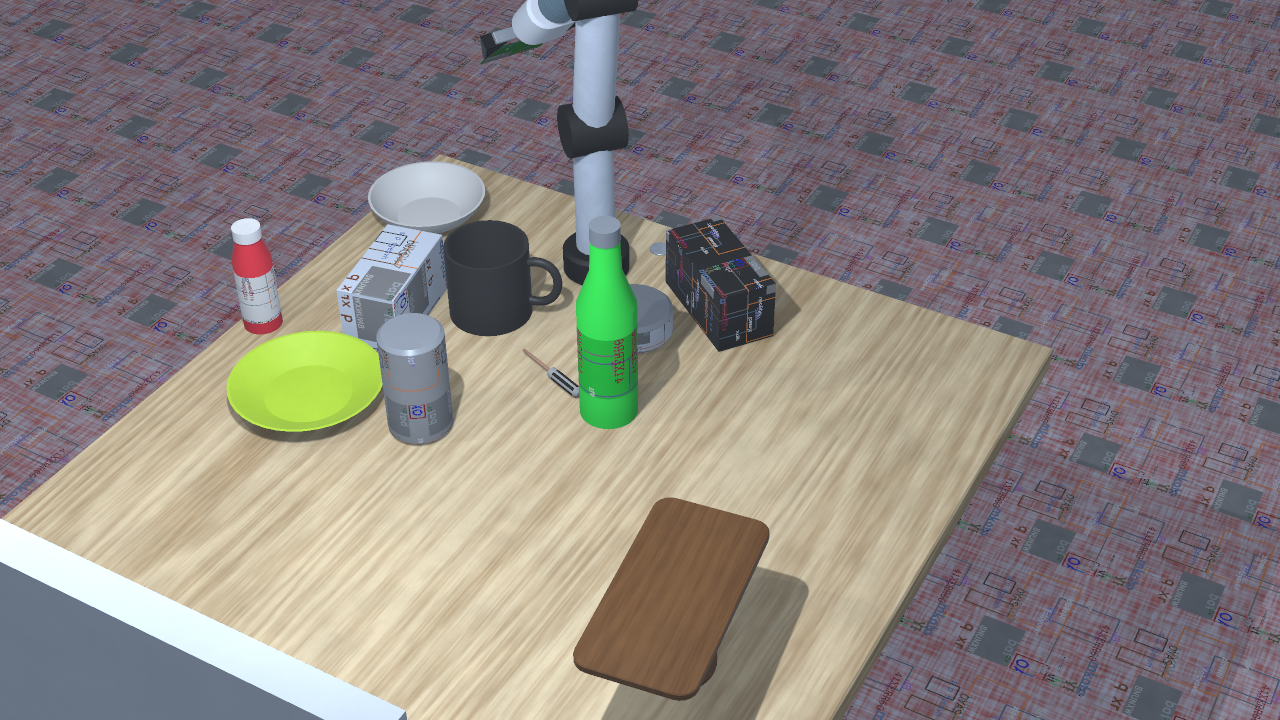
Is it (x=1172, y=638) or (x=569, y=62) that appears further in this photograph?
(x=569, y=62)

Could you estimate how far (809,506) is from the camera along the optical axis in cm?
163.8

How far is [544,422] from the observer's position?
1734 mm

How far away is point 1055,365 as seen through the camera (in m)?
2.823

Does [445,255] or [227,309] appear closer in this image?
[445,255]

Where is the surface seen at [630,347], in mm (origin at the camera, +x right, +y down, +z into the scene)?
(-9, -12, 1672)

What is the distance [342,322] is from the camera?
1813mm

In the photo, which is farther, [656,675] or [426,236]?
[426,236]

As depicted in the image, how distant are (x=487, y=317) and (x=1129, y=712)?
1.059 meters

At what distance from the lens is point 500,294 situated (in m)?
1.811

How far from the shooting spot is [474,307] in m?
1.820

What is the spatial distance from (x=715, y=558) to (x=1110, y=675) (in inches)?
41.77

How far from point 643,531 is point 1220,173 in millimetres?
2157

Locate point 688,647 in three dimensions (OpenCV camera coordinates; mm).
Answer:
(39, 234, 1383)

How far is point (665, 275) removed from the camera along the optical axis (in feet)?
6.320

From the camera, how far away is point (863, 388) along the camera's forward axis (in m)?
1.772

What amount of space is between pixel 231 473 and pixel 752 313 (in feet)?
1.841
